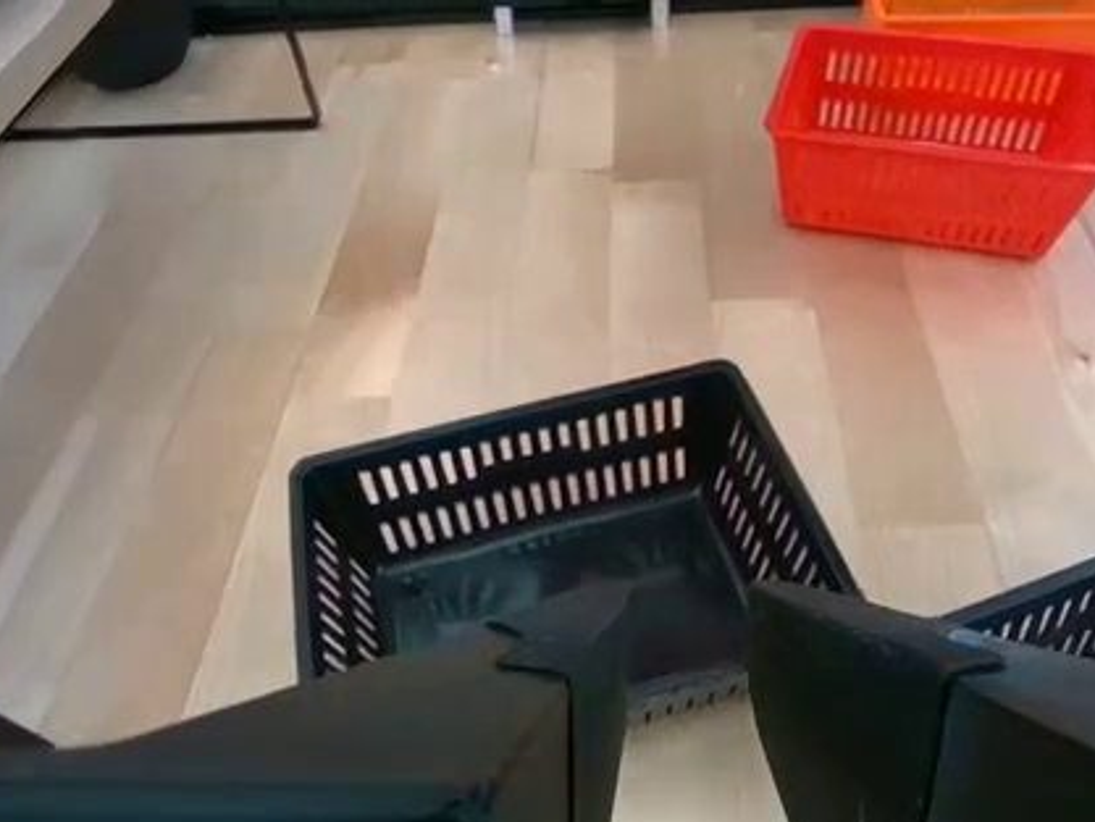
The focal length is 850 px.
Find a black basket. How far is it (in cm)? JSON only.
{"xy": [621, 481], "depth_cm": 31.5}
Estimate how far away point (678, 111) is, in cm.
51.2
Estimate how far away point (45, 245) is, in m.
0.453
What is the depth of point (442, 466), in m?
0.291
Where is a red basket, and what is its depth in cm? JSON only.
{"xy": [983, 122], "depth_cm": 45.4}
